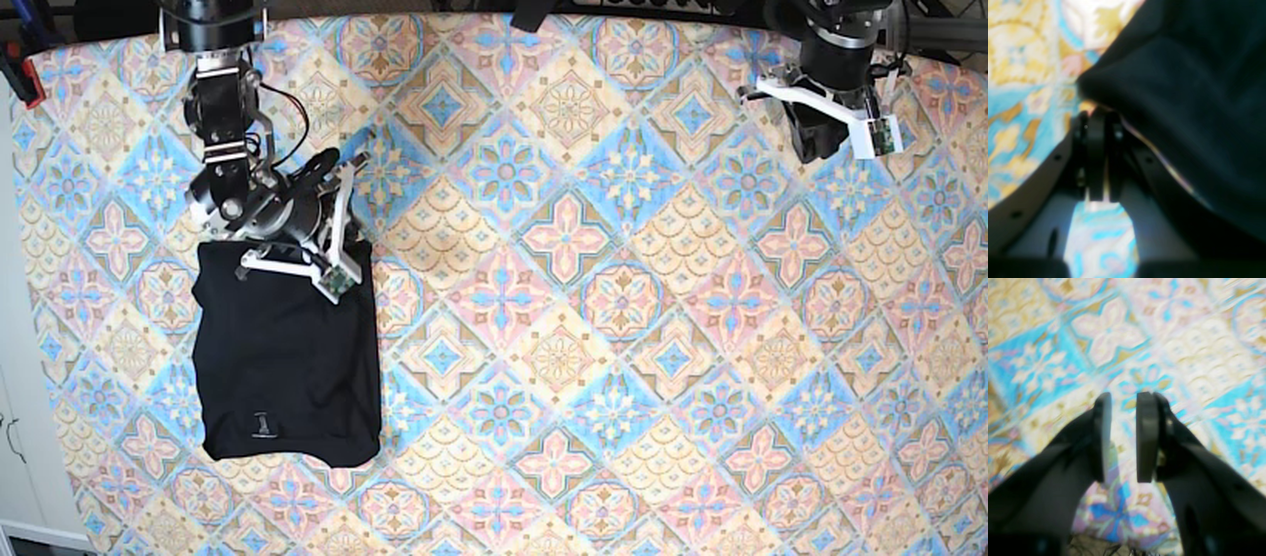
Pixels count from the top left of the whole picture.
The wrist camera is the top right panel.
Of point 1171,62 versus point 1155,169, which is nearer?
point 1155,169

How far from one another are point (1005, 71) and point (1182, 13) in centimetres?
9.1

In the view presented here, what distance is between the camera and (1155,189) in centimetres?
6.9

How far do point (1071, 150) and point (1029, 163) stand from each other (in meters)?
0.042

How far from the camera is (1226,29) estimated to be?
10.8 centimetres

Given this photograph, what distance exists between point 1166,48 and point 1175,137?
0.144 ft

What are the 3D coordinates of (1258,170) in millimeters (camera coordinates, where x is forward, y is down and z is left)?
(128, 18, -73)

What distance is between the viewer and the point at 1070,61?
0.345 ft

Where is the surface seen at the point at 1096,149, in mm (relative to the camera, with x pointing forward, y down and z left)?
(88, 4, 13)

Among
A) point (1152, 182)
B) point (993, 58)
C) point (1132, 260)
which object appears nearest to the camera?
point (1152, 182)

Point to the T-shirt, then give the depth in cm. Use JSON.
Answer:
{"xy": [1221, 96], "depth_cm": 11.6}

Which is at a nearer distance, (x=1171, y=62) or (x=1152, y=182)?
(x=1152, y=182)

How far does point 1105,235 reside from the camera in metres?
0.127

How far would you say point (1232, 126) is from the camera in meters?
0.120

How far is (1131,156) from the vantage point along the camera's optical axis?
8.6 centimetres

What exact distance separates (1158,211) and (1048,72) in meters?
0.084

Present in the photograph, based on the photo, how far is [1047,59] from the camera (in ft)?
0.337

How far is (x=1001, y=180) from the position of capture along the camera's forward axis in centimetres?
10.9
